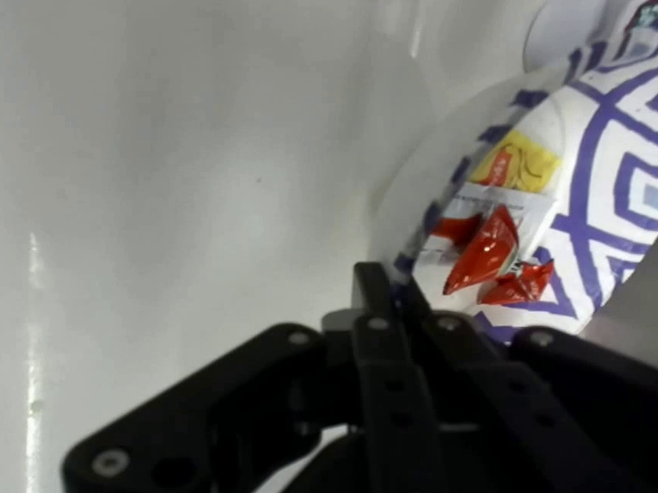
### Let me know the depth of the yellow packet at [519, 162]. I need it in inches.
7.6 inches from the camera.

### What's the z-distance of the spot at pixel [21, 425] from the camera? I need it in inches.
Looks like 7.1 inches.

### checking depth order, the spot at pixel [63, 261] or the white plate at [610, 168] nearer the camera?
Looks like the spot at pixel [63, 261].

### Find the depth of the spot at pixel [184, 186]. I need it in inches.
About 7.2 inches from the camera.

### Tell me the distance from the viewpoint to the spot at pixel [57, 335]. I need it in inches.
It's 6.9 inches away.

### Measure the straight-line distance from the white plate at [610, 168] to the spot at pixel [184, 186]. I need it in inches.
approx 5.8 inches

### Depth estimate for the spot at pixel [154, 66], please. I need it in inches.
The camera is 6.4 inches from the spot at pixel [154, 66].

